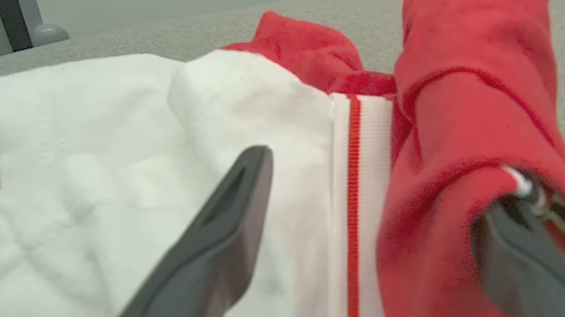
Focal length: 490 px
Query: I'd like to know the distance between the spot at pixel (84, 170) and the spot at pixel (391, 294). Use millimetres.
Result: 93 millimetres
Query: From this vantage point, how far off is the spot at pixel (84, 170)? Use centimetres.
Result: 14.7 centimetres
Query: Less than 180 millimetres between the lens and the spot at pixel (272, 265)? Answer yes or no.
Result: Yes
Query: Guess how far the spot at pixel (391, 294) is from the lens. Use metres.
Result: 0.110 metres
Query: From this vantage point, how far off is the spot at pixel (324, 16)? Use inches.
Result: 16.5 inches
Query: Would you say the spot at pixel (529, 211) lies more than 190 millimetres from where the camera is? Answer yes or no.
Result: No
